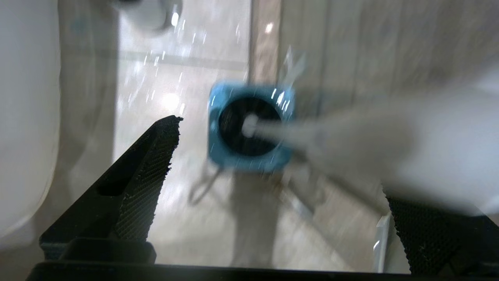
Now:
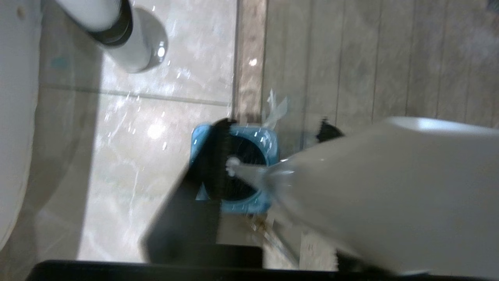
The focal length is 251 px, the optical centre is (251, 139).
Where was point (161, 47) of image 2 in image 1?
[176, 9]
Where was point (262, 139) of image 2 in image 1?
[278, 100]
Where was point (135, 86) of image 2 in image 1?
[152, 48]
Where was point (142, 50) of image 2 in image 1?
[157, 10]
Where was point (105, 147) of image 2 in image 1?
[127, 109]
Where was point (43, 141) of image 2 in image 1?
[69, 104]
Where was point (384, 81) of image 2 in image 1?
[409, 39]
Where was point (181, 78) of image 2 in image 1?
[196, 39]
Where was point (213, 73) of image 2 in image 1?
[228, 33]
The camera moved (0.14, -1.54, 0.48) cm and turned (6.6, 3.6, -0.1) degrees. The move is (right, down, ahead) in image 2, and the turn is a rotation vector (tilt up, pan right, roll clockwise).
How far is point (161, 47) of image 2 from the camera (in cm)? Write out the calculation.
Same point in image 1: (176, 9)
Lens distortion: small
Corrected for the turn = (176, 9) rotated by (-6.6, -3.6, 0.1) degrees = (163, 41)
Disparity in y = 41 − 47 = -6 px, too small to triangulate
Estimated depth ≈ 43.3 cm
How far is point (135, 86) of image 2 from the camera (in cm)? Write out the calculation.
Same point in image 1: (152, 48)
Lens distortion: small
Corrected for the turn = (152, 48) rotated by (-6.6, -3.6, 0.1) degrees = (137, 77)
Disparity in y = 77 − 86 = -9 px, too small to triangulate
Estimated depth ≈ 42.3 cm
